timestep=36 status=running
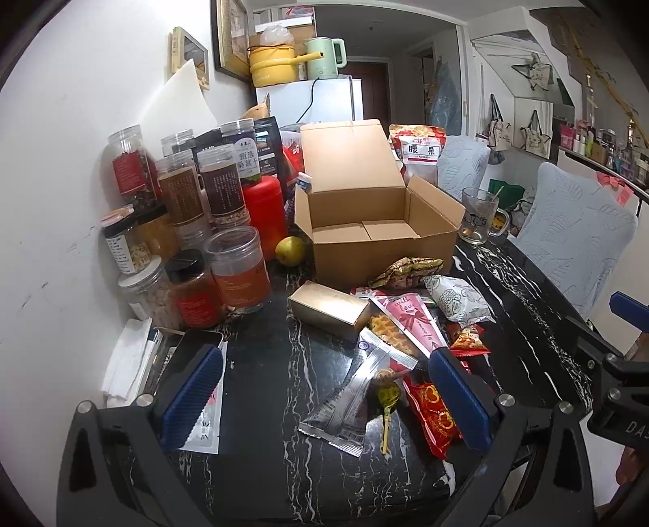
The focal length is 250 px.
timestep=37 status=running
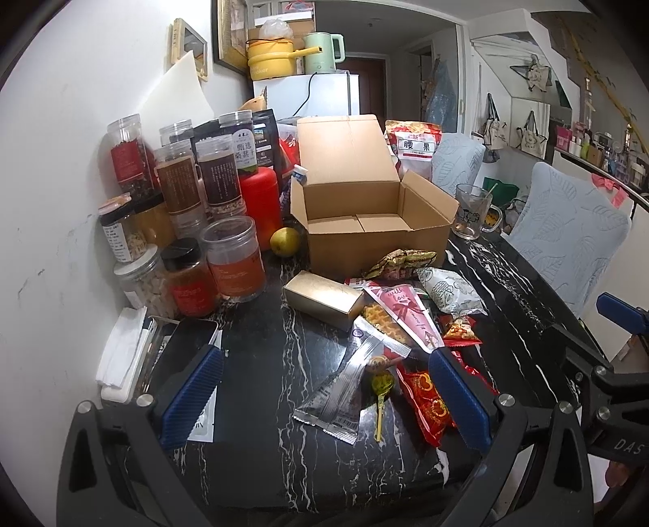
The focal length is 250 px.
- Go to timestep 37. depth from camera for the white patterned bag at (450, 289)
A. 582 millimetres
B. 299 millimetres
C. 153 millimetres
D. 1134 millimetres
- B
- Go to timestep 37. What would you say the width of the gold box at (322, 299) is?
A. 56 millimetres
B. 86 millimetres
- A
